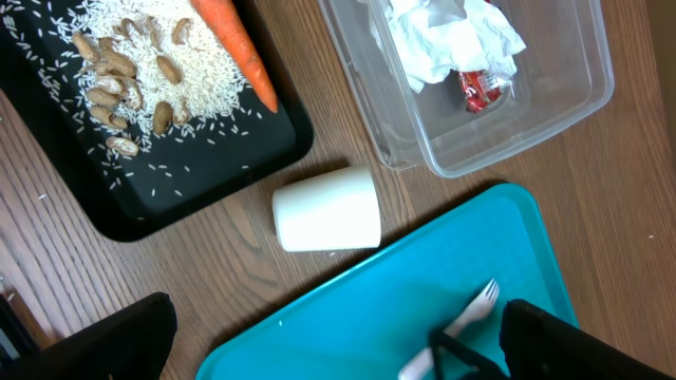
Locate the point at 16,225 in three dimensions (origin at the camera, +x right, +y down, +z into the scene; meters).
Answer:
(-0.266, 0.028, 0.280)

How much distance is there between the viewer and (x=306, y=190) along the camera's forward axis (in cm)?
28.7

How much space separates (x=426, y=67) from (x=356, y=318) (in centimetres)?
26.7

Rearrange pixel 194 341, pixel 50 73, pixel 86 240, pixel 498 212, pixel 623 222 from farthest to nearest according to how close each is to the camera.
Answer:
pixel 623 222 > pixel 498 212 > pixel 194 341 > pixel 86 240 > pixel 50 73

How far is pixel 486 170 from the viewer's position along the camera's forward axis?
0.39 meters

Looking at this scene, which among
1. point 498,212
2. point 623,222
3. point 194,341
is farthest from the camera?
point 623,222

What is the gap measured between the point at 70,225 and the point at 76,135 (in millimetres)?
77

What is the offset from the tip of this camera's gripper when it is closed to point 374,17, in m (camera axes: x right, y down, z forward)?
(0.028, -0.164, 0.160)

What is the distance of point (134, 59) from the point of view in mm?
281

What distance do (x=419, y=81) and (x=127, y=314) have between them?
33.1 cm

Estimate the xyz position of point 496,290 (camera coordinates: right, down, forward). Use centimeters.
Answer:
(19.0, 12.0, 41.0)

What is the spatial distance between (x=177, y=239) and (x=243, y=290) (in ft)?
0.26

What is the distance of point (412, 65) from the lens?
332mm

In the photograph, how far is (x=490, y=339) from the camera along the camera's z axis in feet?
1.37

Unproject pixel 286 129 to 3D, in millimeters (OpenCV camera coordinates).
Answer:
(-49, -59, 325)

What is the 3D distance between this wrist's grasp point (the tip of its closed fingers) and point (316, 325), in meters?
0.28

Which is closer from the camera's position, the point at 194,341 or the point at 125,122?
the point at 125,122

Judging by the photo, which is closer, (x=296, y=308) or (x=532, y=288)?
(x=296, y=308)

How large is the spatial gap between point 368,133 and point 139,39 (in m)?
0.22

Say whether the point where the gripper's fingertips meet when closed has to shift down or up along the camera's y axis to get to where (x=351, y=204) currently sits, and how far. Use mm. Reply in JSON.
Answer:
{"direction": "up", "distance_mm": 23}

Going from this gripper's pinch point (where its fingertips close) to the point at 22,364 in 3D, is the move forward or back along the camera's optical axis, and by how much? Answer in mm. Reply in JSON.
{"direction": "back", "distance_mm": 37}

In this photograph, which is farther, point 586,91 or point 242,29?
point 586,91

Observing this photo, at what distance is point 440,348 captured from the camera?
359 mm

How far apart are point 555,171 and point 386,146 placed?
0.23 metres

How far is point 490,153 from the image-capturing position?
0.901 ft

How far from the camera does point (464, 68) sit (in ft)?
1.06

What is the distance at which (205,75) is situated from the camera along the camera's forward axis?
0.30 m
